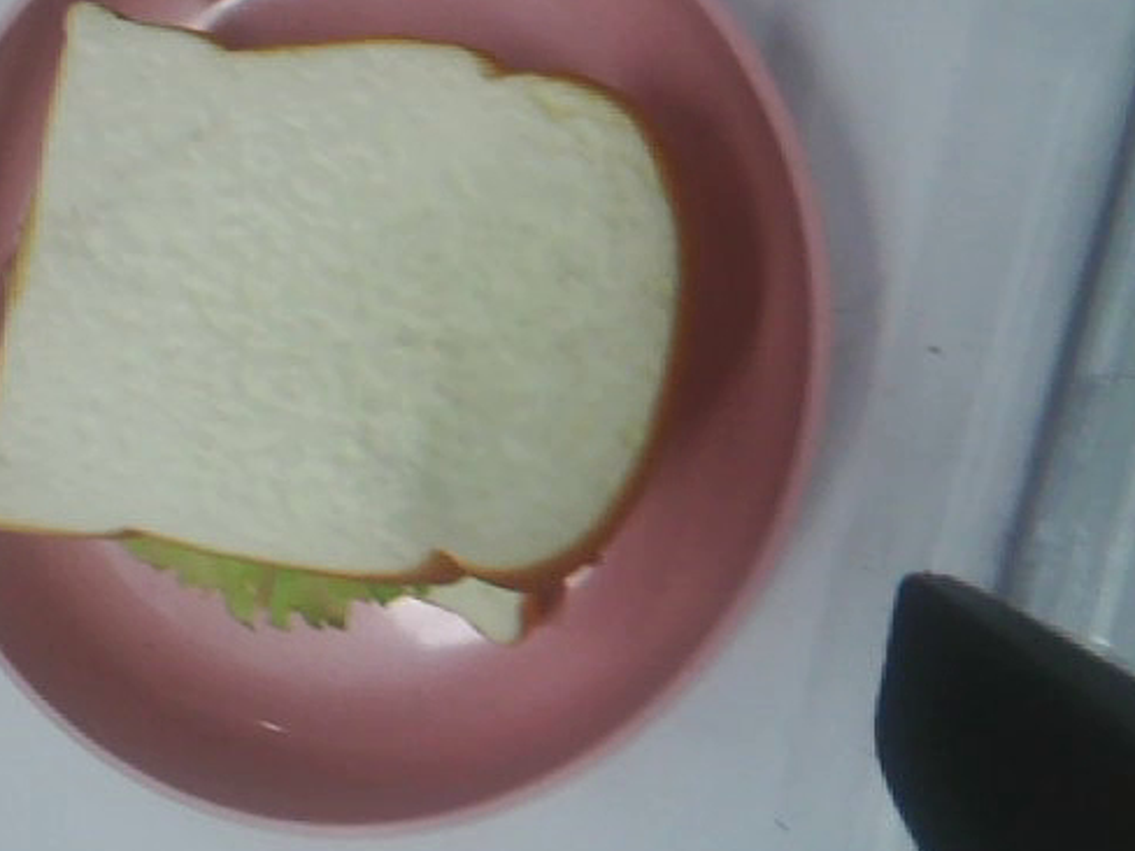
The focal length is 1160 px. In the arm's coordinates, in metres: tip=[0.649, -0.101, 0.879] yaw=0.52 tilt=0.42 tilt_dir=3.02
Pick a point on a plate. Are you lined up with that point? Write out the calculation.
Plate: at (731, 563)
Spot straight below the gripper: (567, 493)
Gap right in the picture ≈ 0.028 m
Gap up in the picture ≈ -0.015 m
Picture right, in the arm's axes = (cos(yaw), sin(yaw)) = (cos(0.52), sin(0.52)) = (0.868, 0.497)
Picture up, in the arm's axes = (-sin(yaw), cos(yaw)) = (-0.497, 0.868)
Move = gap right · picture right + gap up · picture up = 0.028 · (0.868, 0.497) + (-0.015) · (-0.497, 0.868) = (0.032, 0.001) m
Goal = tip + move = (0.649, -0.101) + (0.032, 0.001) = (0.681, -0.100) m
Length of the move = √(0.032² + 0.001²) = 0.032 m
Lined up (within 0.02 m)? 0.032 ≥ 0.02, so no
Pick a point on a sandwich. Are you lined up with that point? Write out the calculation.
Sandwich: at (333, 308)
Spot straight below the gripper: (567, 493)
Gap right in the picture ≈ -0.046 m
Gap up in the picture ≈ 0.032 m
Picture right, in the arm's axes = (cos(yaw), sin(yaw)) = (cos(0.52), sin(0.52)) = (0.868, 0.497)
Picture up, in the arm's axes = (-sin(yaw), cos(yaw)) = (-0.497, 0.868)
Move = gap right · picture right + gap up · picture up = -0.046 · (0.868, 0.497) + 0.032 · (-0.497, 0.868) = (-0.056, 0.005) m
Goal = tip + move = (0.649, -0.101) + (-0.056, 0.005) = (0.593, -0.096) m
Length of the move = √((-0.056)² + 0.005²) = 0.056 m
Lined up (within 0.02 m)? 0.056 ≥ 0.02, so no
